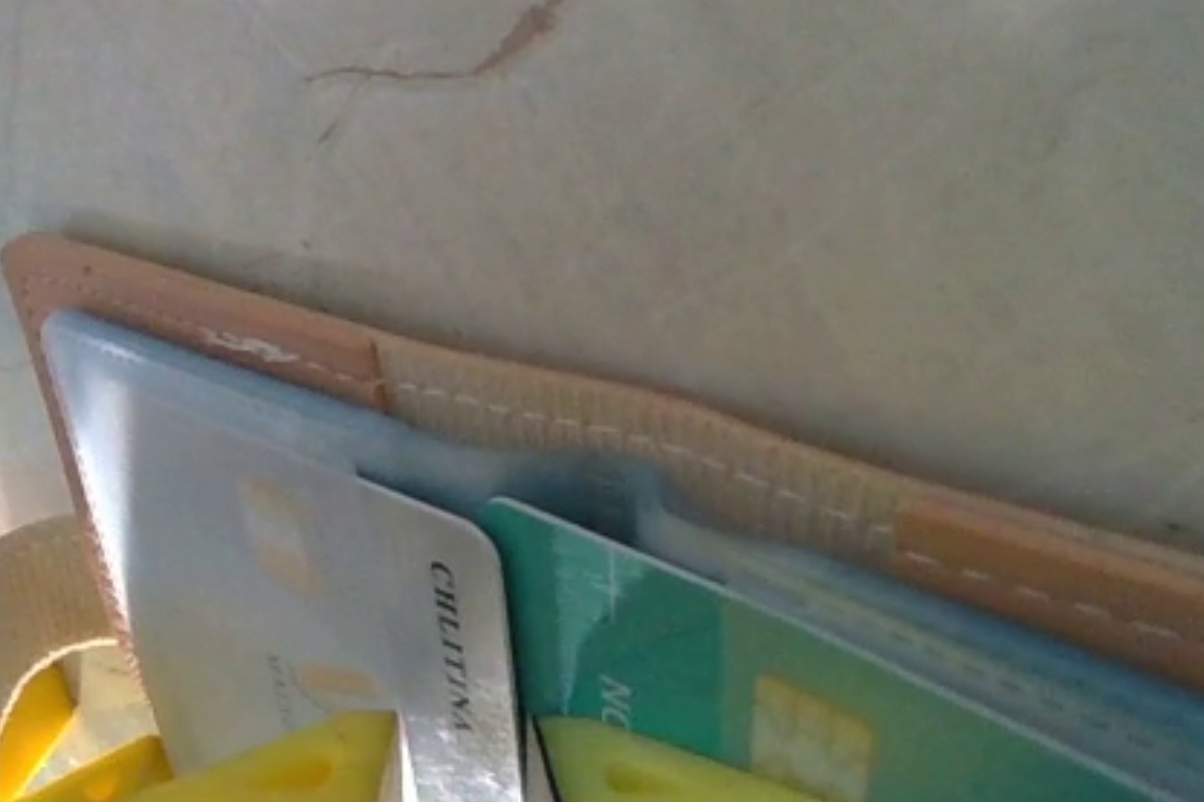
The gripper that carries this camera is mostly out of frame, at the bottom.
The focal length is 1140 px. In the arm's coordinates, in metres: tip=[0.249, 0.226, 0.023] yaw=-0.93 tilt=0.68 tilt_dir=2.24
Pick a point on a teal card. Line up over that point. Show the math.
Teal card: at (632, 644)
Where the gripper would land: (508, 732)
Offset right in the image ≈ 0.011 m
Offset up in the image ≈ 0.016 m
Image right, in the arm's axes = (cos(yaw), sin(yaw)) = (cos(-0.93), sin(-0.93)) = (0.598, -0.802)
Image up, in the arm's axes = (-sin(yaw), cos(yaw)) = (0.802, 0.598)
Move = offset right × image right + offset up × image up = 0.011 × (0.598, -0.802) + 0.016 × (0.802, 0.598) = (0.019, 0.001) m
New position = tip + move = (0.249, 0.226) + (0.019, 0.001) = (0.268, 0.227) m
Length of the move = √(0.019² + 0.001²) = 0.019 m
Lined up to begin with (within 0.02 m)? 0.019 < 0.02, so yes
